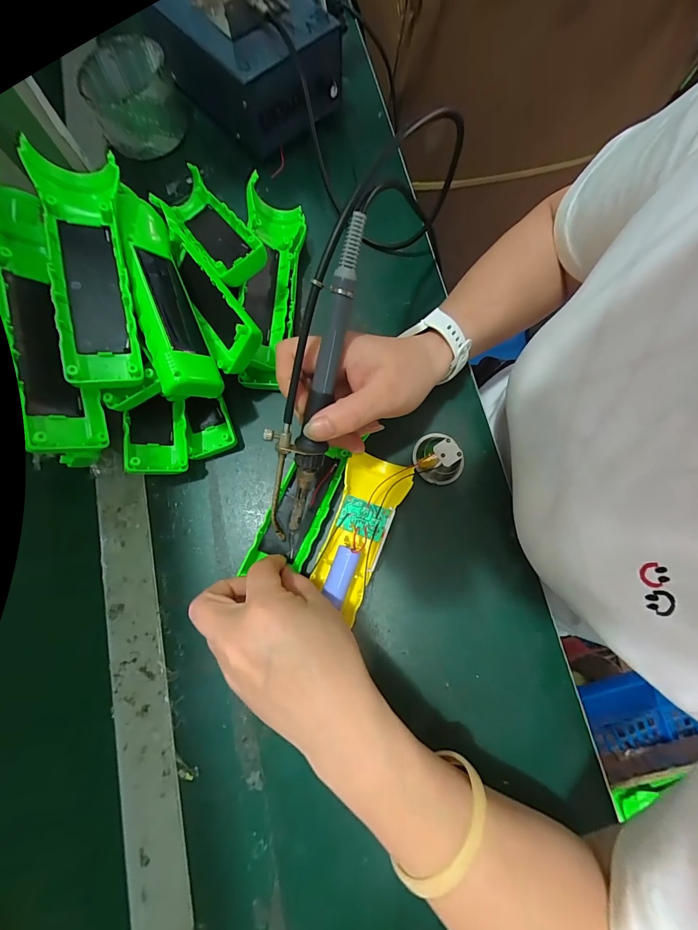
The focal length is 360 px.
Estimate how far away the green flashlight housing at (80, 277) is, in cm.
23.8
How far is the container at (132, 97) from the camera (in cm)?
36.0
